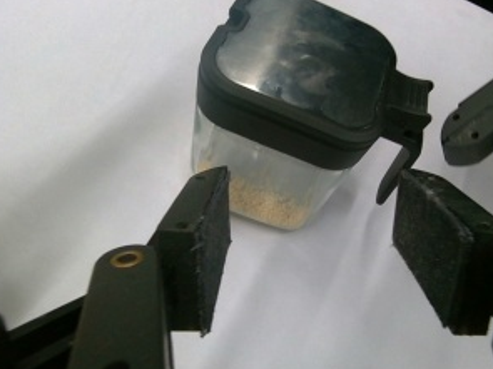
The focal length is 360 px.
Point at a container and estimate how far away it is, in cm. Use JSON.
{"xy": [304, 94], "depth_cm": 13.4}
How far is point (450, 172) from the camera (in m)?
0.258
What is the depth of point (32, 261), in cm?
16.3
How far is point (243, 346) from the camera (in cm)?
16.7
